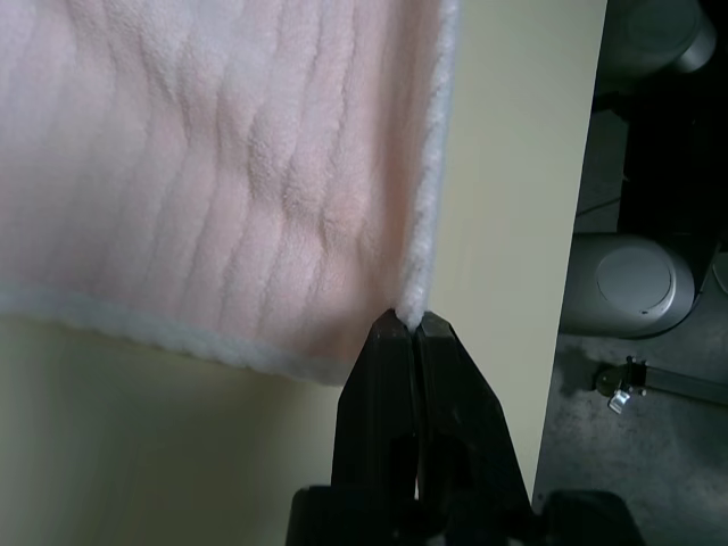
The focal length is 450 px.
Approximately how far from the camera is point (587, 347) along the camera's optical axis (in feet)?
3.283

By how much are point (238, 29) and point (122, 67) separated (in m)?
0.040

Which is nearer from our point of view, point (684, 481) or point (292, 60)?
point (292, 60)

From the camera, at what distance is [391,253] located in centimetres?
13.7

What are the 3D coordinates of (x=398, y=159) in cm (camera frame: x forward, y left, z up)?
(14.1, -1.1, 3.8)

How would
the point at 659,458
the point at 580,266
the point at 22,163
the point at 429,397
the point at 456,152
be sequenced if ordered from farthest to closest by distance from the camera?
1. the point at 659,458
2. the point at 580,266
3. the point at 456,152
4. the point at 22,163
5. the point at 429,397

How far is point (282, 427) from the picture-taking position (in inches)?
6.26

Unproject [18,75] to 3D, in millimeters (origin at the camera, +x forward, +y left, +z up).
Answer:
(134, 104, 62)

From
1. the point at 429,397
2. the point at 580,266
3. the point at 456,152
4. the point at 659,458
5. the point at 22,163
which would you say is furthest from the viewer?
the point at 659,458

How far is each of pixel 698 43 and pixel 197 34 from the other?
451 millimetres

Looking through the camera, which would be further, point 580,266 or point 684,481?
point 684,481

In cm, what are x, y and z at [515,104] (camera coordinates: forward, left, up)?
(19.7, -6.7, 7.9)

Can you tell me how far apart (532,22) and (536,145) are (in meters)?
0.057

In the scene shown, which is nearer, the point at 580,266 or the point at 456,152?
the point at 456,152

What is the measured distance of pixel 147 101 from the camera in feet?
0.475

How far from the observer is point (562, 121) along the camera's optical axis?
206 millimetres

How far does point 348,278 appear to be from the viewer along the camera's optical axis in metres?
0.140

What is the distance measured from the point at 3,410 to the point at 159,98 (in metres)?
0.106

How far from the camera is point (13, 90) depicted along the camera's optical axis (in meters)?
0.133

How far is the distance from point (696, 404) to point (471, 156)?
1233 millimetres

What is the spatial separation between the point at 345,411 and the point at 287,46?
0.125 metres

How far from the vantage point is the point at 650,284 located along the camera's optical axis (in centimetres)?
37.2

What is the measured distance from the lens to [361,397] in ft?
0.280
